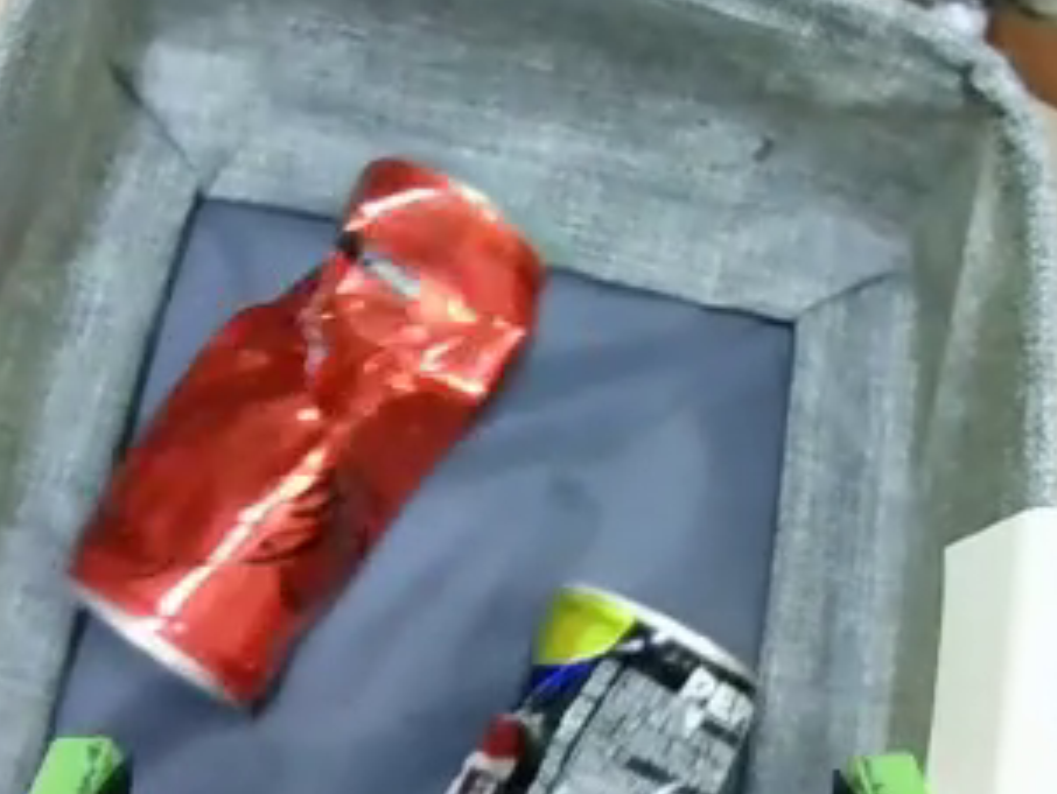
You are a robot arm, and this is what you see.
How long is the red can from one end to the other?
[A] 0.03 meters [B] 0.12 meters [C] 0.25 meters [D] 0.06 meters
[B] 0.12 meters
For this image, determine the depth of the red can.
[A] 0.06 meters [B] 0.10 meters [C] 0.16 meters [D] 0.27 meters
[D] 0.27 meters
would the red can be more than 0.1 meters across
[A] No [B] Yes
[A] No
